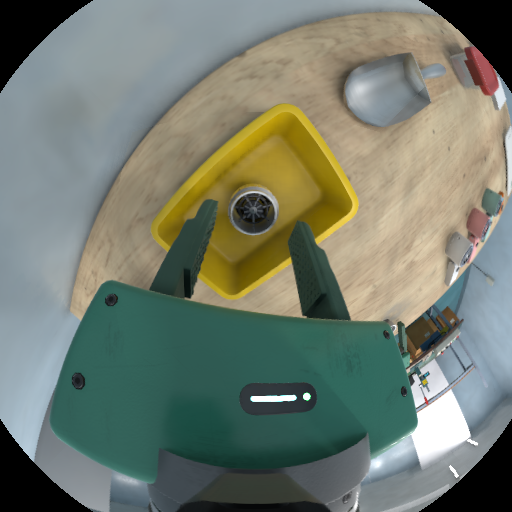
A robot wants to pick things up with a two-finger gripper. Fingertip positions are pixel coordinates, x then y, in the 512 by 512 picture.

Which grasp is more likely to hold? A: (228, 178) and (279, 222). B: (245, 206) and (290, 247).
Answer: A

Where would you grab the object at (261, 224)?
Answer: [[218, 209], [285, 199]]

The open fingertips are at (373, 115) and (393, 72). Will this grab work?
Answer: No

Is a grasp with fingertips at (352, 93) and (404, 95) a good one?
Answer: No

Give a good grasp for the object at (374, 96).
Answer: [[361, 61], [399, 124]]

